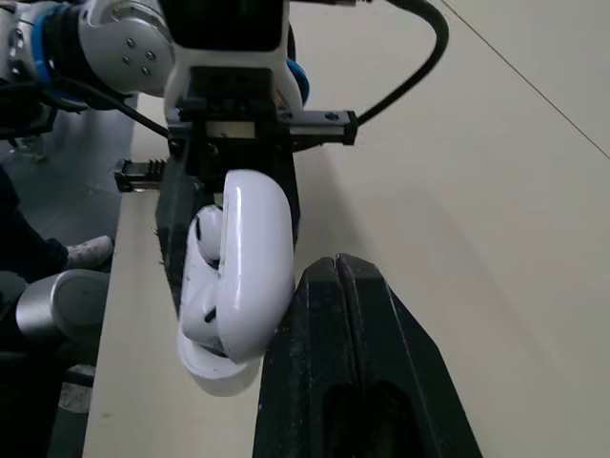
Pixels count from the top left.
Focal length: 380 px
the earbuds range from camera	9 cm
